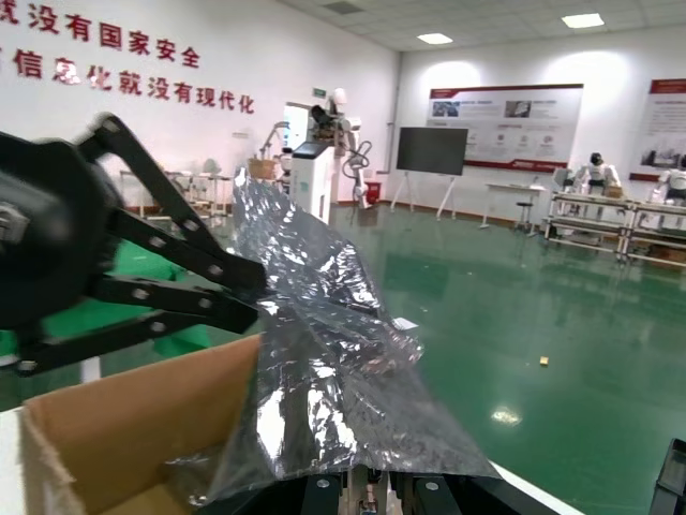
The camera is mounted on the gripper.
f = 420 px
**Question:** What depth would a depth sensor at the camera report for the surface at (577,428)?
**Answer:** approximately 1.96m

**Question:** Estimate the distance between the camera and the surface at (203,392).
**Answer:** approximately 0.52m

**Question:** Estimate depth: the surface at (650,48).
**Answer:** approximately 5.42m

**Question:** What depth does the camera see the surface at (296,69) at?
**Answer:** approximately 6.41m

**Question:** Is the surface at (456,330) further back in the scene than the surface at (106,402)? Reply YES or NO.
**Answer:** YES

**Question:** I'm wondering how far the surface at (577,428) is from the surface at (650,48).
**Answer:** approximately 5.74m

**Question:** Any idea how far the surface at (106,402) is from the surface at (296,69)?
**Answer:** approximately 6.74m

